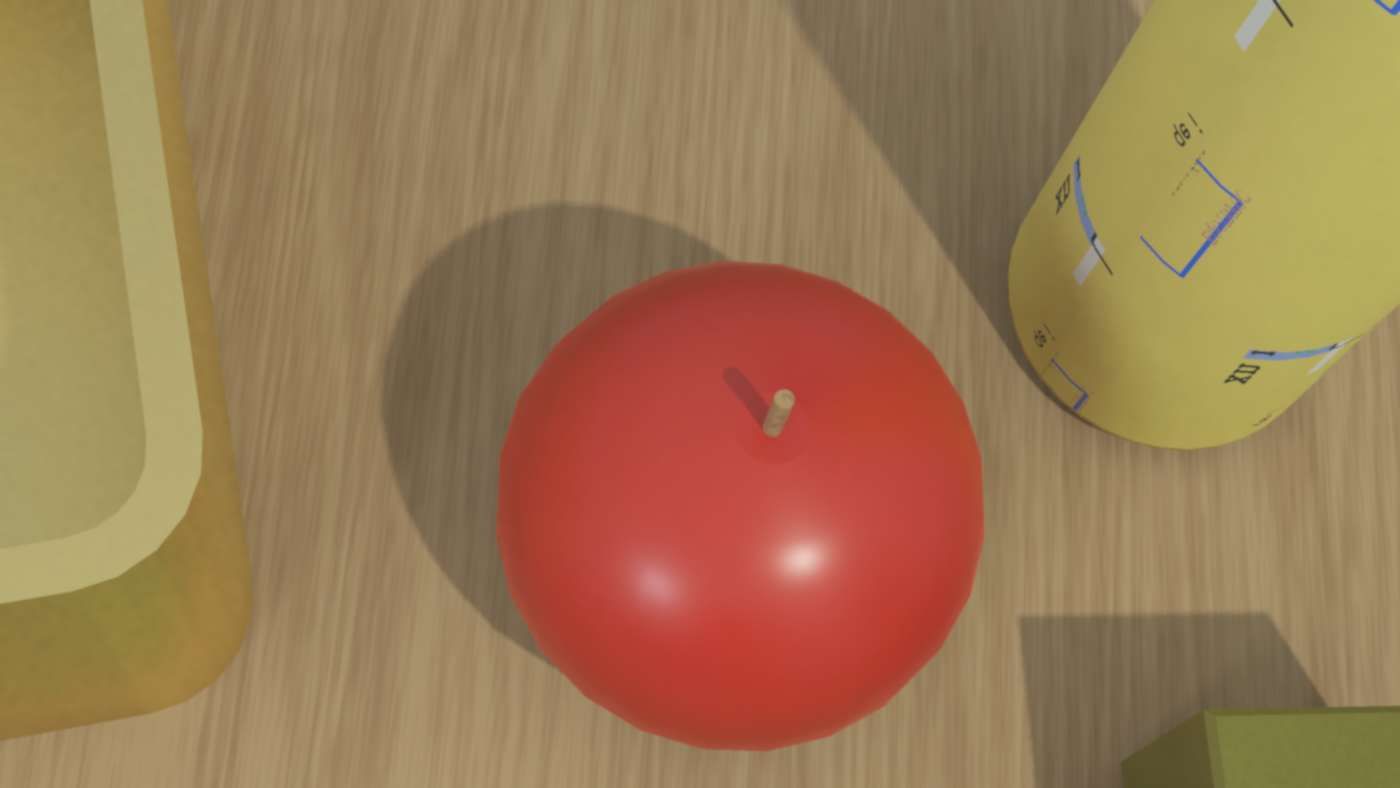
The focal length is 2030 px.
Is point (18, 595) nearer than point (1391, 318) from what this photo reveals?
Yes

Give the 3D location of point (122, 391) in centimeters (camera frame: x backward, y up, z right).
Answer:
(-31.2, 0.0, -8.9)

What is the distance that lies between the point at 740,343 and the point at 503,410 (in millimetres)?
70

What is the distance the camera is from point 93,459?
1.011 ft

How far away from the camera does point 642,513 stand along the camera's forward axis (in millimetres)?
256

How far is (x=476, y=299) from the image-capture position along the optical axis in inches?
12.91

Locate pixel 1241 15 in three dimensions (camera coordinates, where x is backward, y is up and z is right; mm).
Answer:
(-238, 44, 63)

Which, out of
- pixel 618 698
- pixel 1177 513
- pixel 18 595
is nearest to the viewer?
pixel 18 595

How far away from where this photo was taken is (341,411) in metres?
0.318

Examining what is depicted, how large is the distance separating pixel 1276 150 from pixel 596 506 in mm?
95

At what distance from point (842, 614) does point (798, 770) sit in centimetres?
5.6

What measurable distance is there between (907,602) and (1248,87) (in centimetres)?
7.7

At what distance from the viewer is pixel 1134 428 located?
32.2 centimetres

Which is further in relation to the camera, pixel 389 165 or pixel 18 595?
pixel 389 165

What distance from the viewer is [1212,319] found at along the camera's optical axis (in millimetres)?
284

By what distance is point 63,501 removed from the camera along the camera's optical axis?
0.305 metres

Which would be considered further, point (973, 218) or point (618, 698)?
point (973, 218)

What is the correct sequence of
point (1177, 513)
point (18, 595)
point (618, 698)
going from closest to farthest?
point (18, 595)
point (618, 698)
point (1177, 513)

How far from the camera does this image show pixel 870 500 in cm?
25.8

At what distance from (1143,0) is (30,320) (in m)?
0.198

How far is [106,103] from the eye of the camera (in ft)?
0.852

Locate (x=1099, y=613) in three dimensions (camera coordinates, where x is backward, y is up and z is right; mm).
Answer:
(-321, -35, 63)
